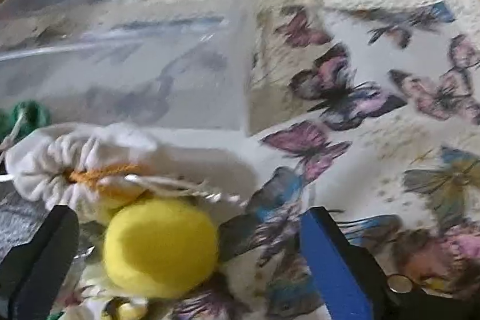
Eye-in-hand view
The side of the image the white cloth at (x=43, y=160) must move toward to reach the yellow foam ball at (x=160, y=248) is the right.
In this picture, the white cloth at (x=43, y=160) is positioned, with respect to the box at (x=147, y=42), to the left.
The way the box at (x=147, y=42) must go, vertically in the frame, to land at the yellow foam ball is down.
